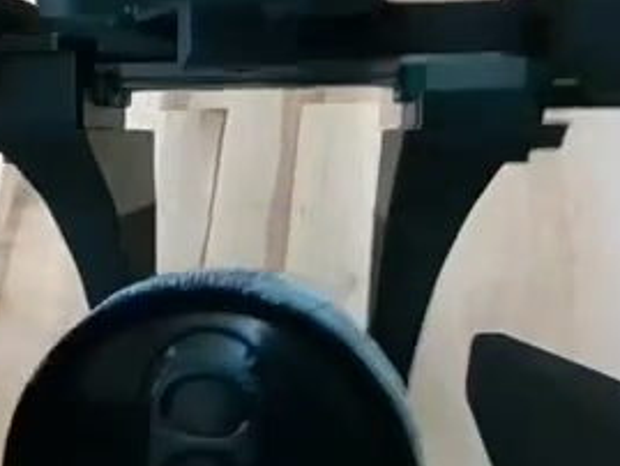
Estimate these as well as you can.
which is deeper the point at 19,100 or the point at 157,146
=> The point at 157,146.
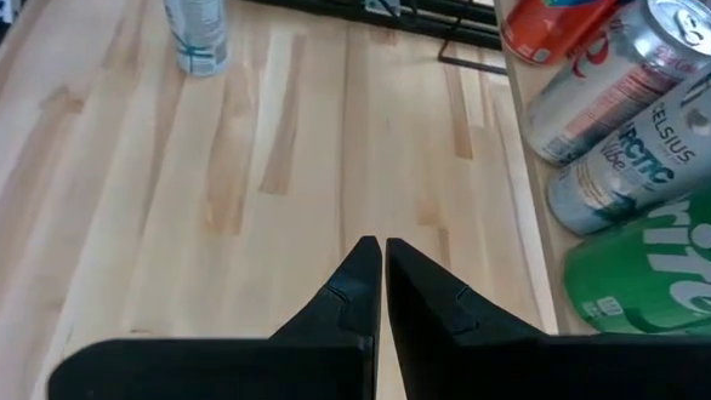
which is deeper the point at 234,52 or the point at 189,232
=> The point at 234,52.
